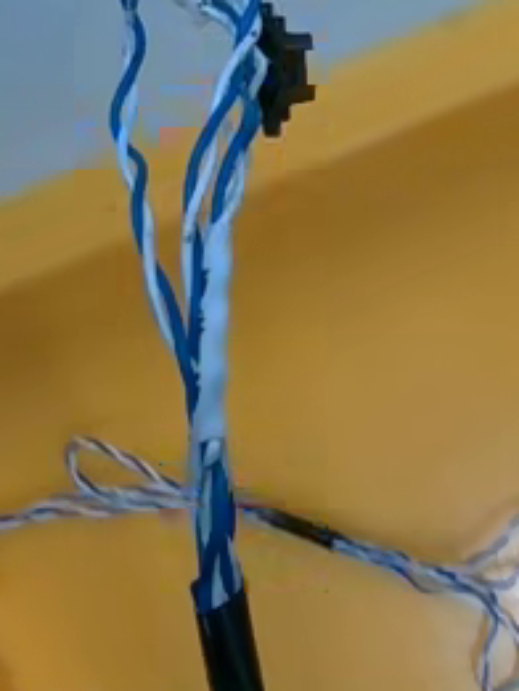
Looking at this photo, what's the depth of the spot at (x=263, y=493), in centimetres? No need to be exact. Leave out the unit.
29

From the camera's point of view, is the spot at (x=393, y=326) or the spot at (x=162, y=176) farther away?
spot at (x=393, y=326)

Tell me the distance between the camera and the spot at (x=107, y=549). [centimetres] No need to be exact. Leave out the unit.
29

